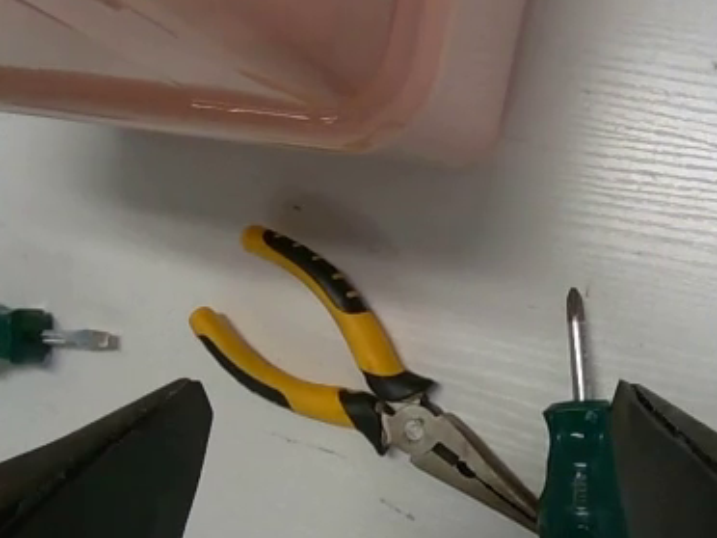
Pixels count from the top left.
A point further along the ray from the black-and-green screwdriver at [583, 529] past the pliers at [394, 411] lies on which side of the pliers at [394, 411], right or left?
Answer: left
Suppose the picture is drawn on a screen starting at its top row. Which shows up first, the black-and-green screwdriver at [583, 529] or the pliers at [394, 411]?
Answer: the pliers
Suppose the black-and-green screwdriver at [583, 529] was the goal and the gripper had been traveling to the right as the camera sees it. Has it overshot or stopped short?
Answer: stopped short
